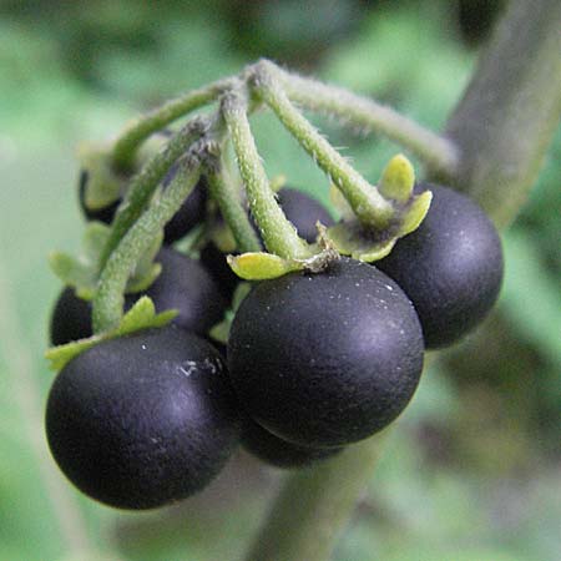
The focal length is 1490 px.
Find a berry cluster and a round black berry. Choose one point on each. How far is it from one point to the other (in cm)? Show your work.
Berry cluster: at (271, 359), depth ≈ 5.7 cm
Round black berry: at (326, 353), depth ≈ 5.7 cm
Difference across the image ≈ 0.2 cm
Depth difference = 5.7 - 5.7 = 0.0 cm
Distance = sqrt(difference across the image^2 + depth difference^2) = sqrt(0.2^2 + 0.0^2) = 0.2 cm
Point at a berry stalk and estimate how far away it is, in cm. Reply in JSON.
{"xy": [142, 241], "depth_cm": 6.2}
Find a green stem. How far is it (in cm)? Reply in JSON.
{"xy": [372, 119], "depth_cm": 6.9}
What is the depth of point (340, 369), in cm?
5.7
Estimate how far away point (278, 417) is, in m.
0.06
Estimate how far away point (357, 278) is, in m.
0.06
